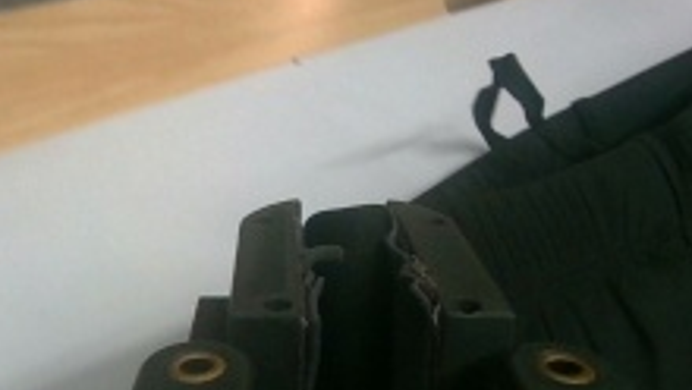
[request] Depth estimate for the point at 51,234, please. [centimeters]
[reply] Maybe 18 cm.
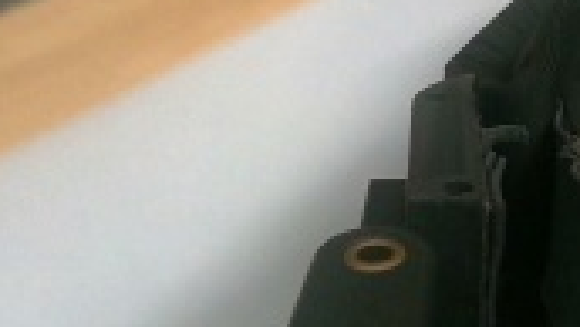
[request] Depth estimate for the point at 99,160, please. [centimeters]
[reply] Maybe 29 cm.
